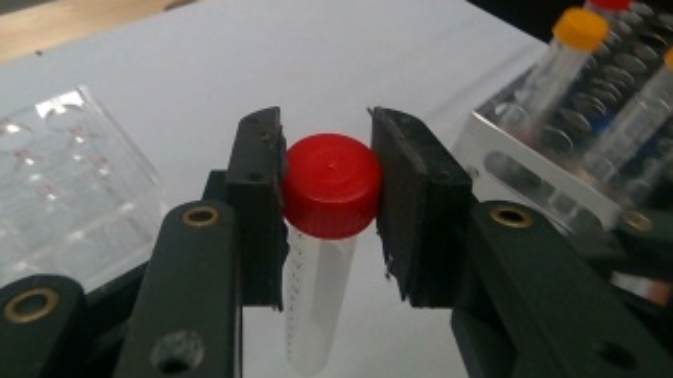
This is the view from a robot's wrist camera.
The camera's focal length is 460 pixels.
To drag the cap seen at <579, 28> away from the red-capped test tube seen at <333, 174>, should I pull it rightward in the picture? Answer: Yes.
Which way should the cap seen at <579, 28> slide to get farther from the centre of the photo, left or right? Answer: Right.
